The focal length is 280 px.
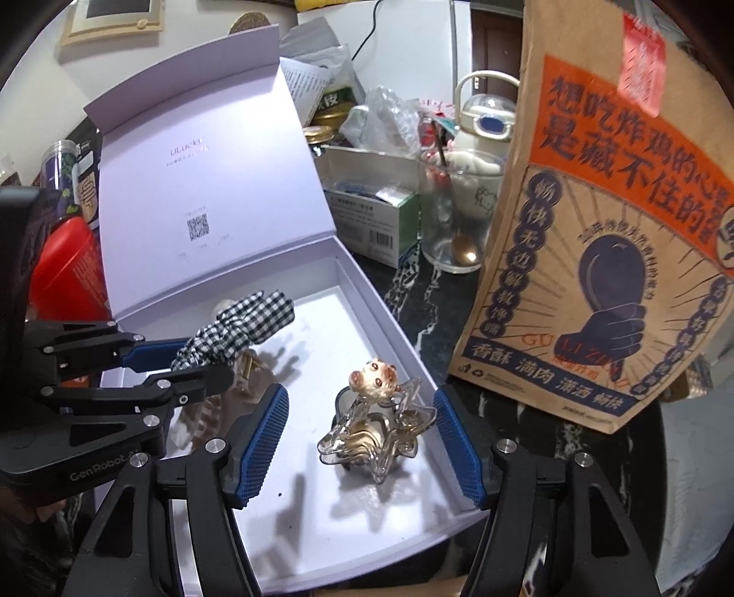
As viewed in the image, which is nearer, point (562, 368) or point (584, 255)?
point (584, 255)

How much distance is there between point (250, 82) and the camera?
204 mm

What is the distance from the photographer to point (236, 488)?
0.204 ft

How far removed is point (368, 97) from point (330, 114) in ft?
0.37

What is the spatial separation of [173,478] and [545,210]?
0.17 meters

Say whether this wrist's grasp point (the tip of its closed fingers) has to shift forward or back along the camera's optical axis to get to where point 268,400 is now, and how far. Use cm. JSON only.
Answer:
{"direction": "back", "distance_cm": 2.6}

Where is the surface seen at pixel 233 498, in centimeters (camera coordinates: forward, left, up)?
(6.0, 3.5, -5.1)

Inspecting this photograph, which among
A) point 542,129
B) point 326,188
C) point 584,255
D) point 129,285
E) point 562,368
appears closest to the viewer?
point 542,129

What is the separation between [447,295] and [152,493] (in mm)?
255

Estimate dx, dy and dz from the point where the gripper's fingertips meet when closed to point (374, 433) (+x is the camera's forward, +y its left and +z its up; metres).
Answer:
(-0.010, -0.005, -0.017)

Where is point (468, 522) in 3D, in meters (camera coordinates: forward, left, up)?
(0.090, -0.046, -0.089)

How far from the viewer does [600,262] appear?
9.0cm

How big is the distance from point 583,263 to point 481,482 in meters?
0.10

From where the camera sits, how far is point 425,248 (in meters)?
0.29

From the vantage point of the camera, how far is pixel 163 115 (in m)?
0.18

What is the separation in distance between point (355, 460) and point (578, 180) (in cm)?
15.4

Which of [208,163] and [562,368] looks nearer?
[562,368]

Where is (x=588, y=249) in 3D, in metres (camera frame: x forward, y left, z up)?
(0.091, -0.098, 0.028)

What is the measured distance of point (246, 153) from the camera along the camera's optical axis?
0.682ft

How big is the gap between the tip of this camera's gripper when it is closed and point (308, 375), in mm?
87

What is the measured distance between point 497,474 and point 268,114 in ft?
1.00

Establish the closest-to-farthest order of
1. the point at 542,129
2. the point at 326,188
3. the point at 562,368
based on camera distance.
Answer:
the point at 542,129, the point at 562,368, the point at 326,188

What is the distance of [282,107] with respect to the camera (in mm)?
213

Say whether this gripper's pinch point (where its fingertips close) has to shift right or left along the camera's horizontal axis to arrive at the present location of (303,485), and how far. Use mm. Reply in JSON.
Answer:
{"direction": "left", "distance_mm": 37}

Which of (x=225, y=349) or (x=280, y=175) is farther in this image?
(x=280, y=175)

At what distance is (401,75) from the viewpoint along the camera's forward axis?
58.6 cm

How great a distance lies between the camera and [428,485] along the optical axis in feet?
0.48
